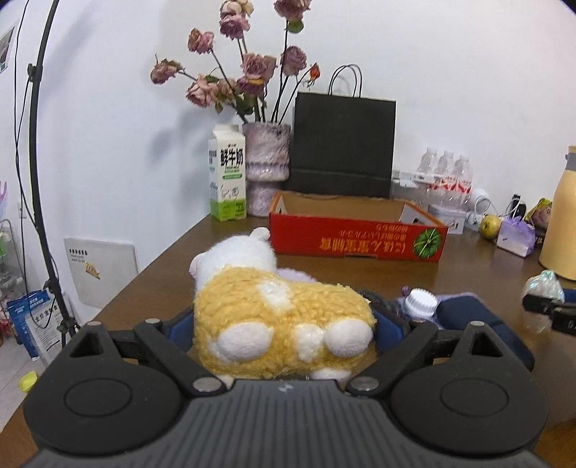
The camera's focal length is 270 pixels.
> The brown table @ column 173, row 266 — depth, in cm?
39.4 centimetres
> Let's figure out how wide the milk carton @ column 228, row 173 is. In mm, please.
87 millimetres
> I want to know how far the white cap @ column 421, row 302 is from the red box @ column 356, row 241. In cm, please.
18.6 centimetres
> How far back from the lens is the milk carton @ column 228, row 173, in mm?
600 millimetres
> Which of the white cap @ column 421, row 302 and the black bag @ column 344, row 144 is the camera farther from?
the black bag
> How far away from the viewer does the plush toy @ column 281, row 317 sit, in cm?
10.0 centimetres
